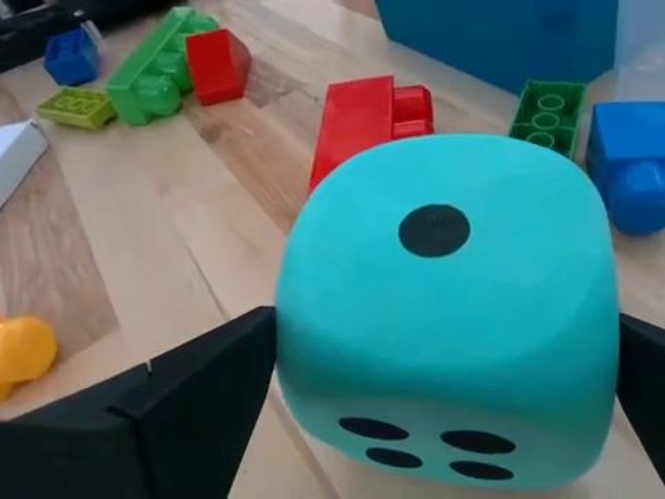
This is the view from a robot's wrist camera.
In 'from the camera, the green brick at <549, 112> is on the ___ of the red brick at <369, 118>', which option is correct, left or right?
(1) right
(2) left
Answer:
(1)
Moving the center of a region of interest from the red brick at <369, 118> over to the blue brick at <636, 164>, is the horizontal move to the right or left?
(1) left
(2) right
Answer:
(2)
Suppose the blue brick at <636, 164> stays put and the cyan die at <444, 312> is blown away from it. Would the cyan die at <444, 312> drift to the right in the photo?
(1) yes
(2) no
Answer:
(2)
